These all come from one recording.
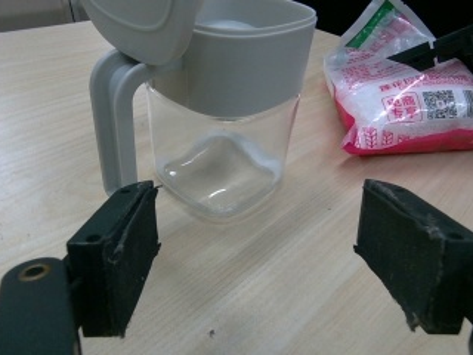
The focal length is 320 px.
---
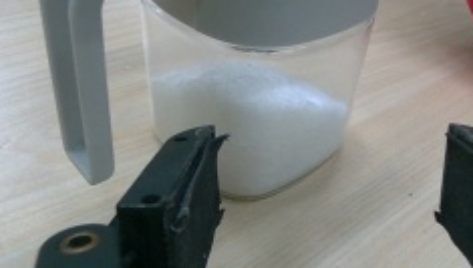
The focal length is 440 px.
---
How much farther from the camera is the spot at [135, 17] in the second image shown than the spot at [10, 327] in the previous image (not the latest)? 23.3 cm
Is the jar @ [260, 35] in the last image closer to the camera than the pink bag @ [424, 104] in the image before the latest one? yes
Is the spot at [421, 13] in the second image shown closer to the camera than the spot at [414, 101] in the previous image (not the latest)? no
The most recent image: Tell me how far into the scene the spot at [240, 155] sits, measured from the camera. about 15.6 cm
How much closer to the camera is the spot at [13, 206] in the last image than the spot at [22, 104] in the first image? 10.3 cm
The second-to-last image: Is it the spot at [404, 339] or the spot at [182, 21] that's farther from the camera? the spot at [404, 339]
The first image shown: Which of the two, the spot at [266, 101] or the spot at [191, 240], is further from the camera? the spot at [191, 240]
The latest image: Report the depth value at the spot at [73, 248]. about 6.8 cm
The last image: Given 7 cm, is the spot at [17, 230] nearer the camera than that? no
